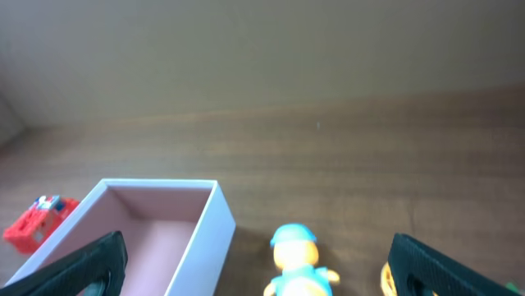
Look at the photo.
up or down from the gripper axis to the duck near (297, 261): down
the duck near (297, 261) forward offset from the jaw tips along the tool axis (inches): 5.5
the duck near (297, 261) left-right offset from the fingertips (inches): right 1.6
